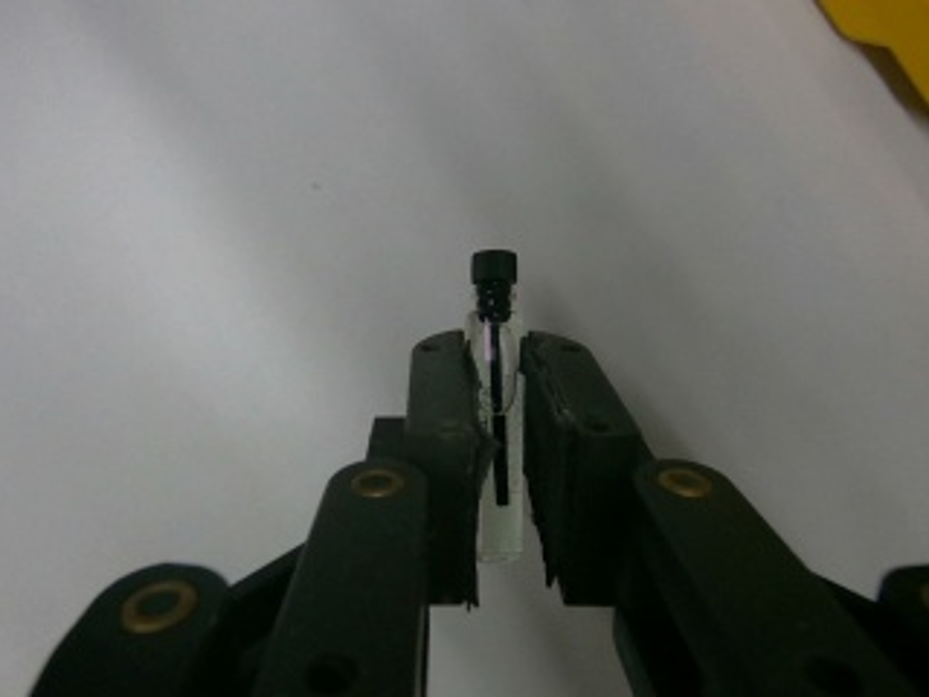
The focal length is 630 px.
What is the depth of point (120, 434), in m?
0.14
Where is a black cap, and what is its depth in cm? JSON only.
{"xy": [492, 262], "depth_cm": 8.8}
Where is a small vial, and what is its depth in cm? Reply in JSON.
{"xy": [492, 323], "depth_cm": 8.9}
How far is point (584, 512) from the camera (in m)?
0.08
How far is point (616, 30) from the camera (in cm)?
15.0
